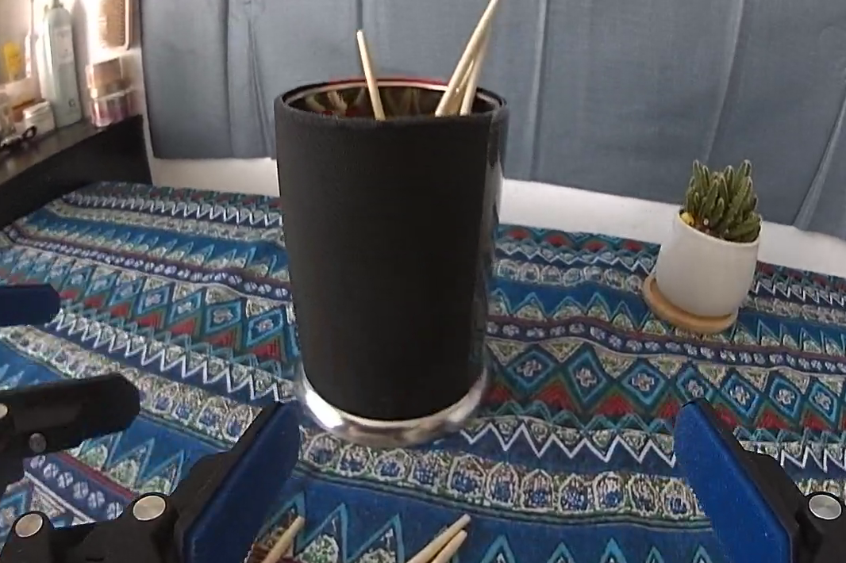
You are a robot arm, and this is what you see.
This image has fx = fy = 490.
Question: How far should the jaws open to grab the cup (millimeters)? Return JSON.
Answer: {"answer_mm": 92}

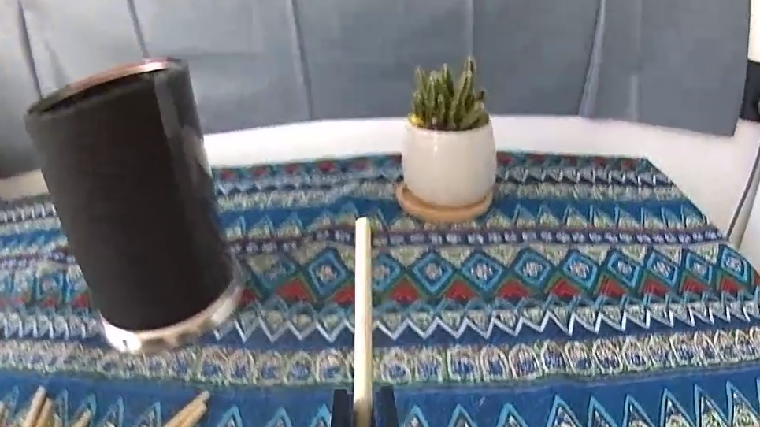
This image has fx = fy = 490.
Question: How far should the jaws open to grab the potted cactus (millimeters)? Return JSON.
Answer: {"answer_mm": 68}

